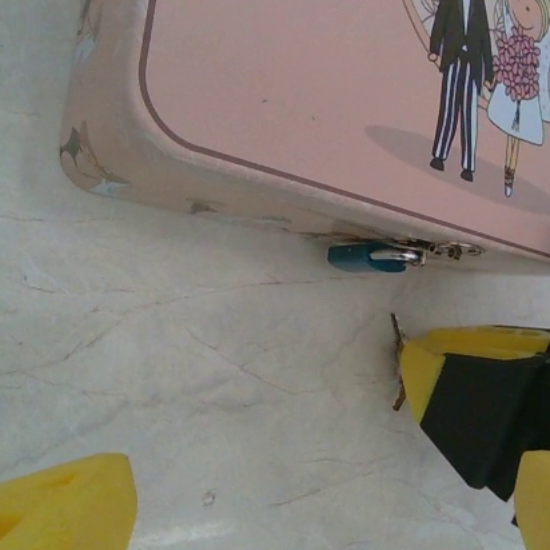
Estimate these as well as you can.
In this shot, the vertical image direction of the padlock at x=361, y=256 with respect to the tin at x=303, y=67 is down.
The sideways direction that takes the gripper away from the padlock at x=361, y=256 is left.
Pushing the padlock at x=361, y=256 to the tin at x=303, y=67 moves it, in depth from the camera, closer
